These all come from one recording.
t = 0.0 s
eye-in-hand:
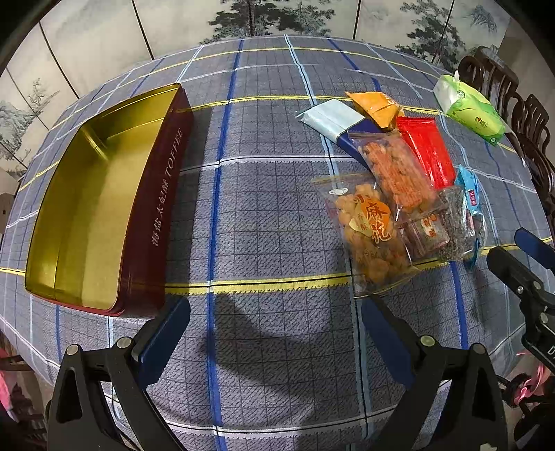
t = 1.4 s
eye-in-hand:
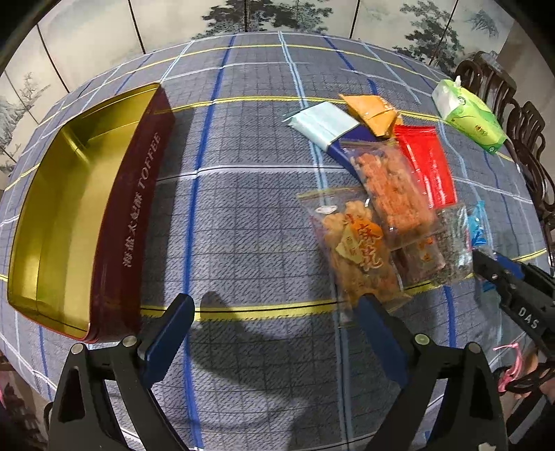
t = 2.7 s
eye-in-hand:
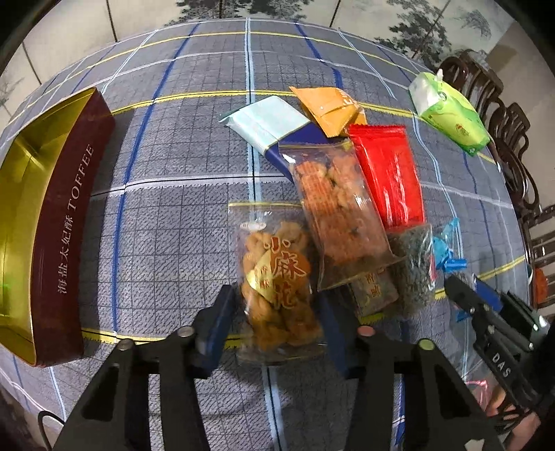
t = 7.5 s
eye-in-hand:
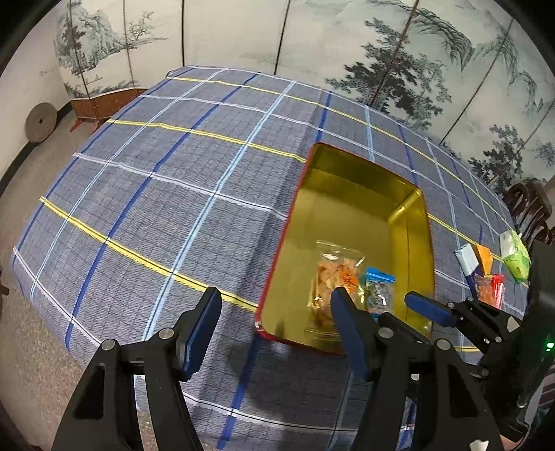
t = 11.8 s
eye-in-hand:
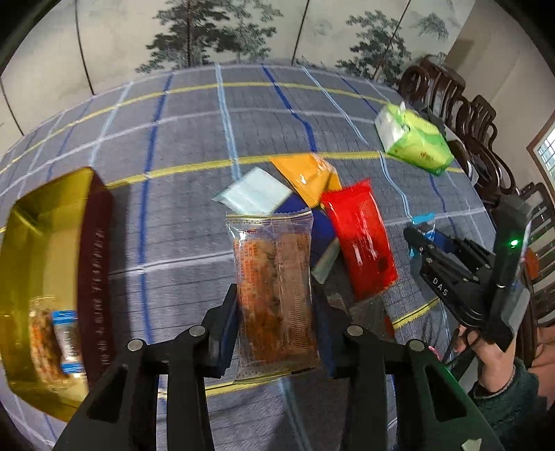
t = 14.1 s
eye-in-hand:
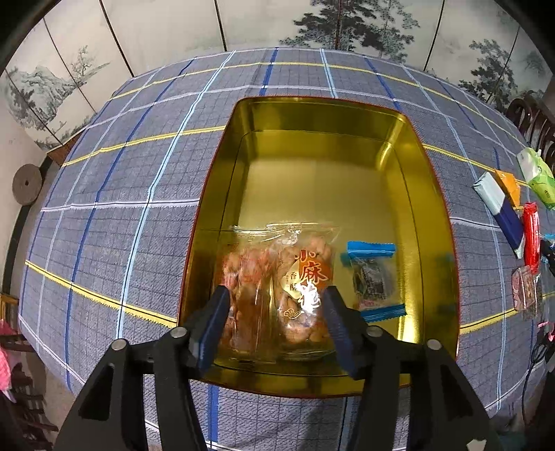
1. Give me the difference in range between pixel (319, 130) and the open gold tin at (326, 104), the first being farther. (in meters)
0.03
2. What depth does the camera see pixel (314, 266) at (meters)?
0.14
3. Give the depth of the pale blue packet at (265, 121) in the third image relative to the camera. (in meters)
0.15
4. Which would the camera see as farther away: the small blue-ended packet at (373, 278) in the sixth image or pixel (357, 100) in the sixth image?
pixel (357, 100) in the sixth image
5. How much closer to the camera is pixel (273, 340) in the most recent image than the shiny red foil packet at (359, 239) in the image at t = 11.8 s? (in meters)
0.05
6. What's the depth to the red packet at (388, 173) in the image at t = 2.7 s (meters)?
0.13
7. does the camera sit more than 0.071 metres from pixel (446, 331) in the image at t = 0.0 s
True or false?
true
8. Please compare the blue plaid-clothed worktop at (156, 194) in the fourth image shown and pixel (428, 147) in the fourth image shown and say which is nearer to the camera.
blue plaid-clothed worktop at (156, 194) in the fourth image shown
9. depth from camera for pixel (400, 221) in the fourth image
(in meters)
0.28
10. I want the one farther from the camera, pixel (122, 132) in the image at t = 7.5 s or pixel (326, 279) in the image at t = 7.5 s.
pixel (122, 132) in the image at t = 7.5 s
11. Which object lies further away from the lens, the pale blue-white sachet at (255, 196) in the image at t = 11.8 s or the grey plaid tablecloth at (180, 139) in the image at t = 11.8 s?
grey plaid tablecloth
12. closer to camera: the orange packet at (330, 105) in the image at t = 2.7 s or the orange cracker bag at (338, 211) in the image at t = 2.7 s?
orange cracker bag
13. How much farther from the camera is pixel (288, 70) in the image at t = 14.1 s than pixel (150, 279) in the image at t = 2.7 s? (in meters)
0.18
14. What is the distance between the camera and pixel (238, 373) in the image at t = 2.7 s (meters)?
0.11
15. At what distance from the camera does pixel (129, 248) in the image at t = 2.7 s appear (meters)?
0.12
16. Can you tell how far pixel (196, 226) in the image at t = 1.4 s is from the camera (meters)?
0.15
